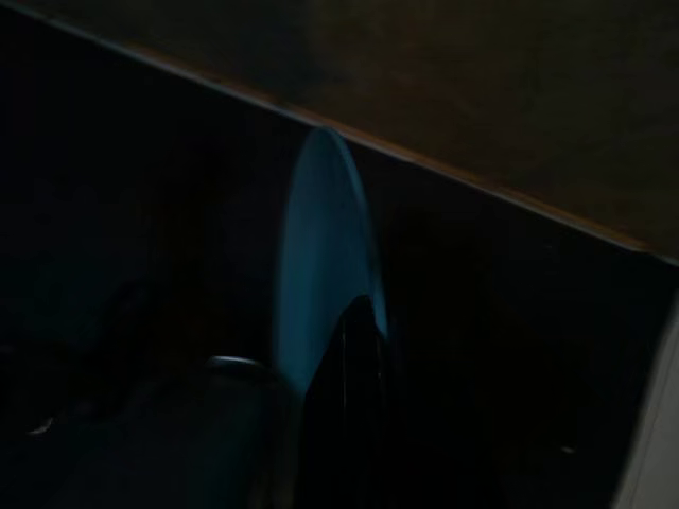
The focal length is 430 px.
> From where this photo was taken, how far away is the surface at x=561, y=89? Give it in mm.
387 mm
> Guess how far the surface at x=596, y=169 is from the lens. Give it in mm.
508 mm
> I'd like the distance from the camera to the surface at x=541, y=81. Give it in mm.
385 mm
